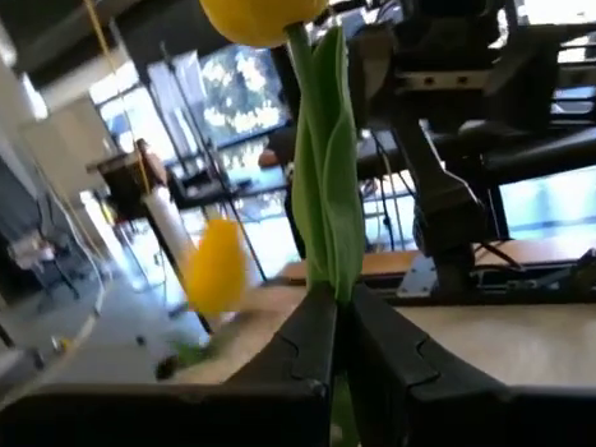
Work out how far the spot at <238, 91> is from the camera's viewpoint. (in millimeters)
3259 millimeters

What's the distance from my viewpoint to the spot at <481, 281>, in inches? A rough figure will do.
23 inches

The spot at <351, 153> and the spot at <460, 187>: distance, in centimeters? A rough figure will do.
47 centimeters

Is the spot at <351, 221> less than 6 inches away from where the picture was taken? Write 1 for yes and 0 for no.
1

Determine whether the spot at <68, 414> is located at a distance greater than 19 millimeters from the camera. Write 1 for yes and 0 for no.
1

